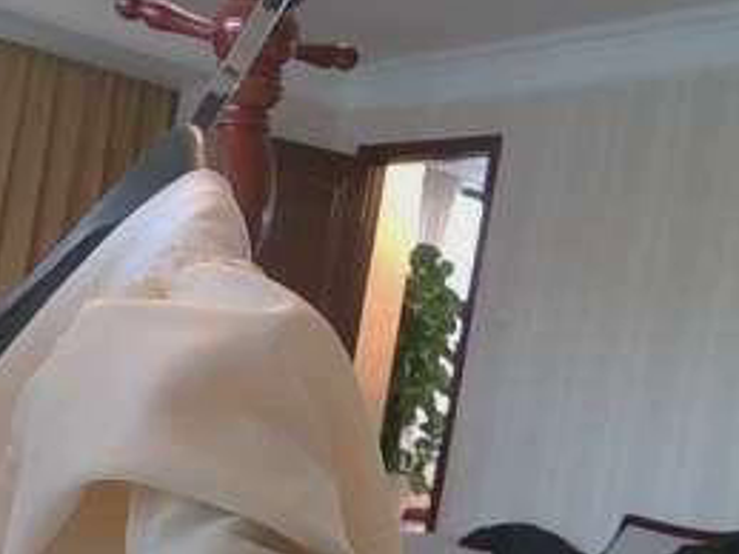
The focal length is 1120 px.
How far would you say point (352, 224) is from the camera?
581.1 cm

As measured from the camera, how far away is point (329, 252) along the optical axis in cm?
571.3

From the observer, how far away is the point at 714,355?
4.242 metres

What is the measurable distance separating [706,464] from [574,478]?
0.570 meters

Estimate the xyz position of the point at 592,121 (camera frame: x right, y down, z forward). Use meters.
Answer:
(0.883, -0.626, 4.872)

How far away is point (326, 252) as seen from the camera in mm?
5710

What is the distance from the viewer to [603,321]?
4629 mm

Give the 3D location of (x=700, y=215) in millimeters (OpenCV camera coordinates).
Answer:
(1184, -213, 4405)

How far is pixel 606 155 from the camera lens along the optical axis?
4773mm

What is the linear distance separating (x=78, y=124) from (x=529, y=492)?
284.6cm

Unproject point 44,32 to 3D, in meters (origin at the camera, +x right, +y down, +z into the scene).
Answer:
(-1.504, -1.137, 5.096)

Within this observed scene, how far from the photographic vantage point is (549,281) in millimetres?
4880

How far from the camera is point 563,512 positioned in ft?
15.097

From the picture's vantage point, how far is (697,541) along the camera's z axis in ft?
13.164
